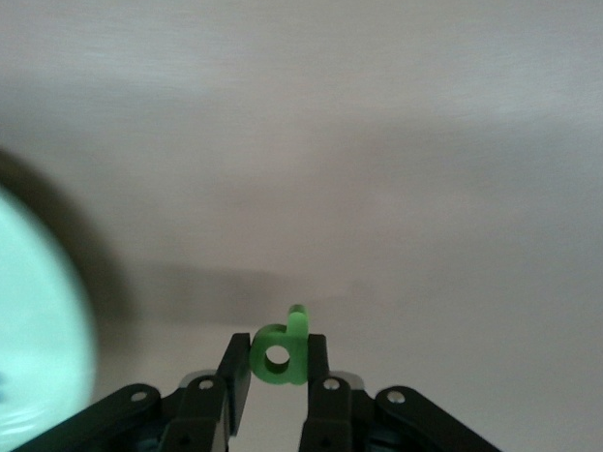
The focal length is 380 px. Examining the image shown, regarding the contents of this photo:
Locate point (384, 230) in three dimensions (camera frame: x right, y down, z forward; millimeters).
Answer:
(41, 2, 185)

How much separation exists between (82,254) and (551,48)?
0.24 meters

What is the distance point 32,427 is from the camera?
0.22 metres

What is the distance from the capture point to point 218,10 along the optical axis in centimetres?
15.9

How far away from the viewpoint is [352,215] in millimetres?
183

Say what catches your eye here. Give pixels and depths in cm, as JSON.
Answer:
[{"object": "green plate", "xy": [27, 331], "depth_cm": 20.7}]

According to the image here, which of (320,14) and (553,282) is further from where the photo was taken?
(553,282)

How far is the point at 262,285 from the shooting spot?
197mm

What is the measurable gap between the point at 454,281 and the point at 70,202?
0.652 ft

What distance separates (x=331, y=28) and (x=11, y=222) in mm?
162

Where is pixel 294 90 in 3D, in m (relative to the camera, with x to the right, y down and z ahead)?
(-0.003, -0.060, 0.167)

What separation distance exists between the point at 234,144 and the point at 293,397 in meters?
0.15

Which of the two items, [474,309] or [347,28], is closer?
[347,28]

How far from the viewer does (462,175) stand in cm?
17.5

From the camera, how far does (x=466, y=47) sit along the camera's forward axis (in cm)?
15.8

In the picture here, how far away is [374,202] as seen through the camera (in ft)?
0.59

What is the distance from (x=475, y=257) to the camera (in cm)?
18.7

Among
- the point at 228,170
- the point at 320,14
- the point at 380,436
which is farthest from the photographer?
the point at 228,170
